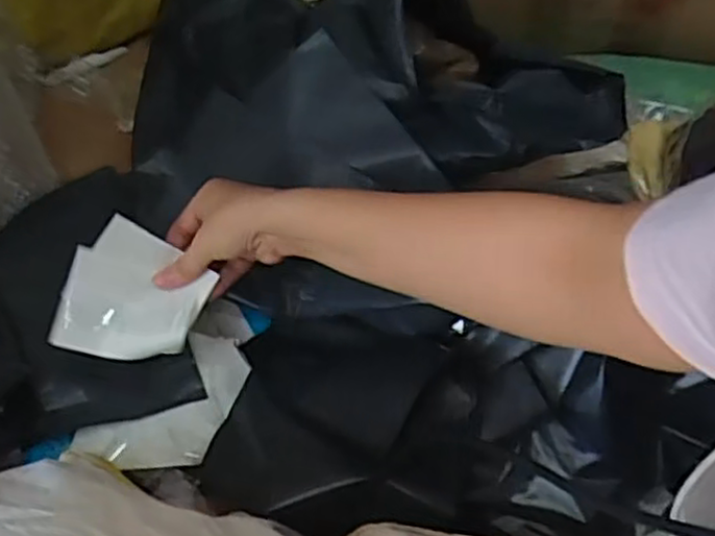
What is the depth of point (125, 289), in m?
0.580
